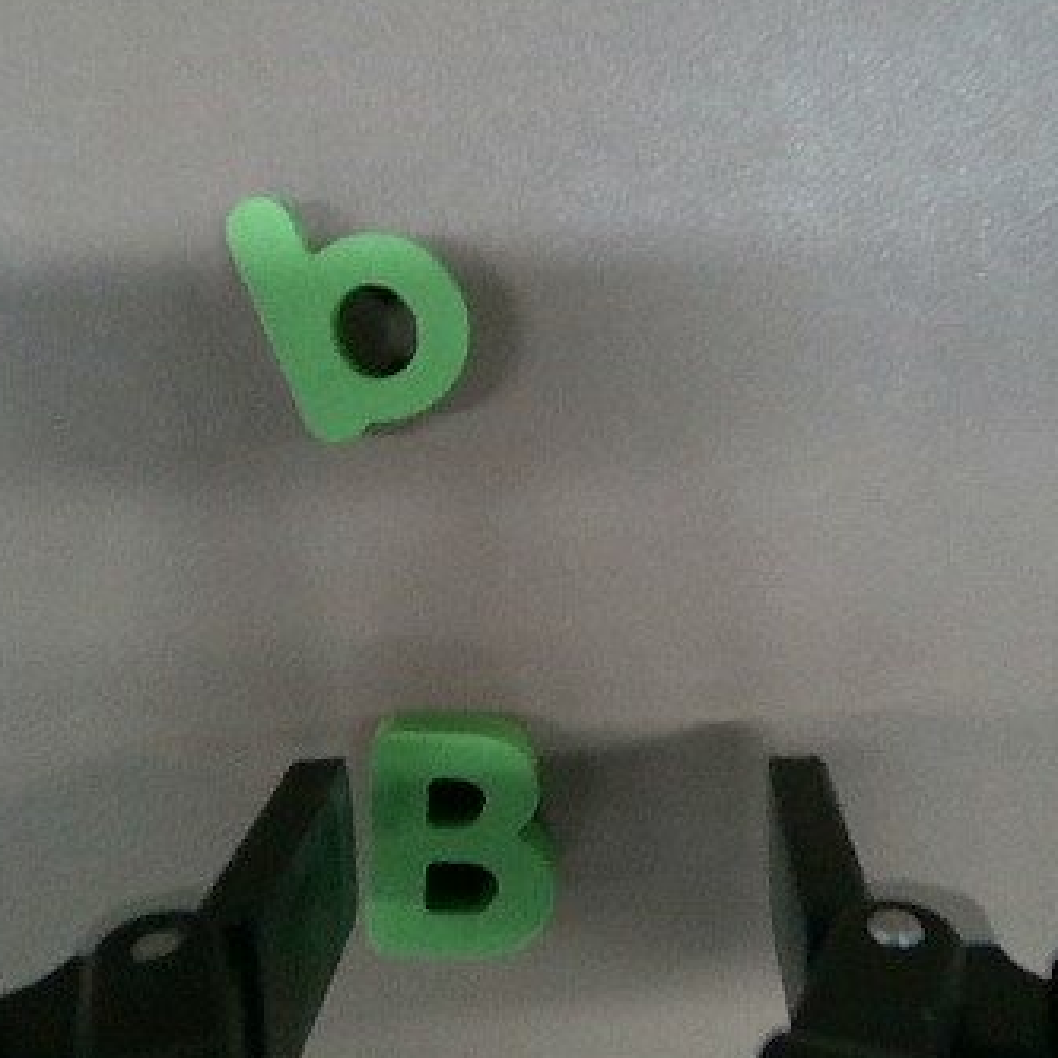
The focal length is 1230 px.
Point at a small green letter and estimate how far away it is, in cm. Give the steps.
Position in the image: (459, 846)
Endpoints: (460, 713), (460, 954)
Size in the image = 954 − 713 = 241 px
Physical size ≈ 3.2 cm
Depth = focal length × physical size / size in the image = 1230 × 3.2 / 241 = 16.3 cm
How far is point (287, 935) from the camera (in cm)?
12.8
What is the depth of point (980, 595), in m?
0.167
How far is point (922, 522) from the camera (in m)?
0.166
